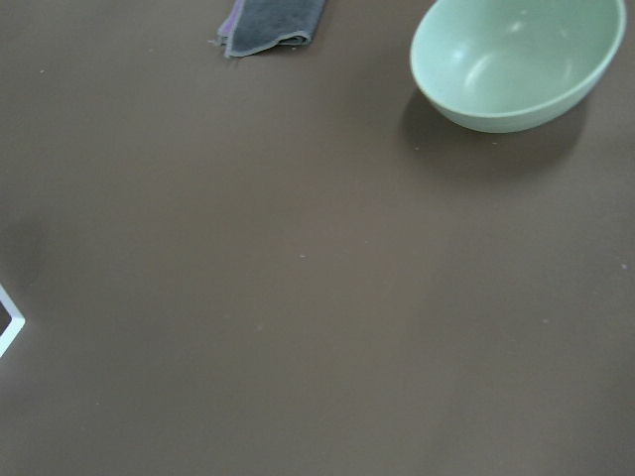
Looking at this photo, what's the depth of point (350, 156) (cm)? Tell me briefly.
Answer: The distance from the camera to point (350, 156) is 39.4 centimetres.
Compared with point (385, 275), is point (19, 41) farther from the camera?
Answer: Yes.
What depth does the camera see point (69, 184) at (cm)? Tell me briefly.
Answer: Looking through the camera, point (69, 184) is about 53.9 centimetres away.
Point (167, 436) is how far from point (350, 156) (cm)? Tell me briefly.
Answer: The Euclidean distance from point (350, 156) to point (167, 436) measures 27.5 centimetres.
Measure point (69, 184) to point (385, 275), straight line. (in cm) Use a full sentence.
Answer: Measured point to point, point (69, 184) and point (385, 275) are 40.4 centimetres apart.
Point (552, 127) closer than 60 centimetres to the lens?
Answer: Yes.
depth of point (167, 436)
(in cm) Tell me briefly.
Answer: The camera depth at point (167, 436) is 36.7 centimetres.
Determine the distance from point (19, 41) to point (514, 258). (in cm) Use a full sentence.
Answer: Measured in 3D, the distance from point (19, 41) to point (514, 258) is 81.4 centimetres.
